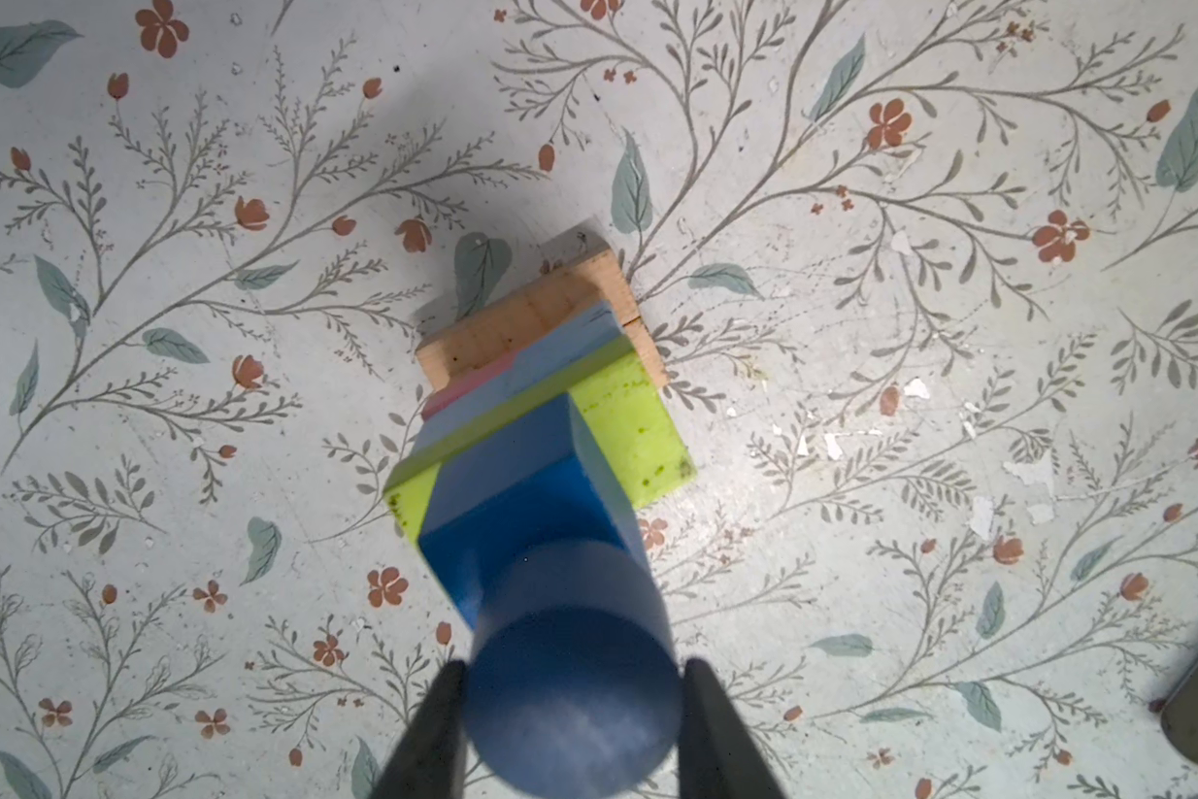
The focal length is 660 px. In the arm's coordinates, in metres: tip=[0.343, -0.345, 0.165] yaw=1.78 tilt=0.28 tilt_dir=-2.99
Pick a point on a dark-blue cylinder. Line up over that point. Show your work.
Dark-blue cylinder: at (573, 720)
Spot straight below the gripper: (567, 703)
Offset right in the image ≈ 0.001 m
Offset up in the image ≈ 0.003 m
Image right, in the arm's axes = (cos(yaw), sin(yaw)) = (cos(1.78), sin(1.78)) = (-0.208, 0.978)
Image up, in the arm's axes = (-sin(yaw), cos(yaw)) = (-0.978, -0.208)
Move = offset right · image right + offset up · image up = 0.001 · (-0.208, 0.978) + 0.003 · (-0.978, -0.208) = (-0.003, 0.000) m
Target = tip + move = (0.343, -0.345) + (-0.003, 0.000) = (0.340, -0.345) m
Distance to move = √((-0.003)² + 0.000²) = 0.003 m
Lined up to begin with (within 0.02 m)? 0.003 < 0.02, so yes
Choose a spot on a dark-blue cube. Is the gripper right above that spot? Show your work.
Dark-blue cube: at (507, 519)
Spot straight below the gripper: (567, 703)
Offset right in the image ≈ -0.009 m
Offset up in the image ≈ 0.018 m
Image right, in the arm's axes = (cos(yaw), sin(yaw)) = (cos(1.78), sin(1.78)) = (-0.208, 0.978)
Image up, in the arm's axes = (-sin(yaw), cos(yaw)) = (-0.978, -0.208)
Move = offset right · image right + offset up · image up = -0.009 · (-0.208, 0.978) + 0.018 · (-0.978, -0.208) = (-0.016, -0.013) m
Target = tip + move = (0.343, -0.345) + (-0.016, -0.013) = (0.327, -0.358) m
Distance to move = √((-0.016)² + (-0.013)²) = 0.021 m
Lined up (within 0.02 m)? 0.021 ≥ 0.02, so no
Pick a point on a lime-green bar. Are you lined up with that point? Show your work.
Lime-green bar: at (633, 427)
Spot straight below the gripper: (567, 703)
Offset right in the image ≈ 0.015 m
Offset up in the image ≈ 0.022 m
Image right, in the arm's axes = (cos(yaw), sin(yaw)) = (cos(1.78), sin(1.78)) = (-0.208, 0.978)
Image up, in the arm's axes = (-sin(yaw), cos(yaw)) = (-0.978, -0.208)
Move = offset right · image right + offset up · image up = 0.015 · (-0.208, 0.978) + 0.022 · (-0.978, -0.208) = (-0.025, 0.010) m
Target = tip + move = (0.343, -0.345) + (-0.025, 0.010) = (0.318, -0.335) m
Distance to move = √((-0.025)² + 0.010²) = 0.027 m
Lined up (within 0.02 m)? 0.027 ≥ 0.02, so no
